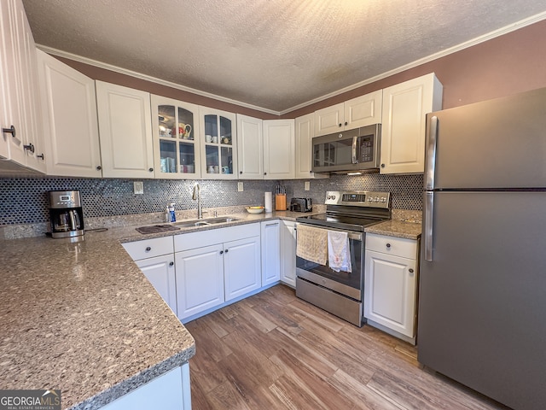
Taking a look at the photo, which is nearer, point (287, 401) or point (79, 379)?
point (79, 379)

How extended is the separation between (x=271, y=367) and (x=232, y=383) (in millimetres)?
274

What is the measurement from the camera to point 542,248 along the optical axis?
108cm

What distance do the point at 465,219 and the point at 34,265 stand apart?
2.24 metres

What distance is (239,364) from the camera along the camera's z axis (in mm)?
1583

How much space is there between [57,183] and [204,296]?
5.08 feet

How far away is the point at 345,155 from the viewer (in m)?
2.23

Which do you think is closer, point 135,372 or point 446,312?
point 135,372

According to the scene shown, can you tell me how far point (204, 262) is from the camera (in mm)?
2092

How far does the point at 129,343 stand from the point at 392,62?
257cm

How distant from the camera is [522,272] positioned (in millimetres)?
1127

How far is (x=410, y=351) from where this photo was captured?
168 cm

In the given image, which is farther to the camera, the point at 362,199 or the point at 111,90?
the point at 362,199

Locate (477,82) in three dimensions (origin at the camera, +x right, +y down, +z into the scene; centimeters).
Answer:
(158, -94, 173)

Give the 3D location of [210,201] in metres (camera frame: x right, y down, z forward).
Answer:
(-0.75, -0.05, 2.70)

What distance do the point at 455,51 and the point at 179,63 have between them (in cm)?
228

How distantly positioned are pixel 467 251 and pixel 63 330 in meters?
1.79

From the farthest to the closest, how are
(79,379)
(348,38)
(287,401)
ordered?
(348,38), (287,401), (79,379)

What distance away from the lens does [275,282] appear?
2.72 metres

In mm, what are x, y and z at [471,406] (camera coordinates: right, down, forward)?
(1120, 1135, 1269)

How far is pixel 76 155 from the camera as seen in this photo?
1614 millimetres

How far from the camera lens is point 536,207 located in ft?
3.56

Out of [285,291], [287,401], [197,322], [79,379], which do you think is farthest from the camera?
[285,291]
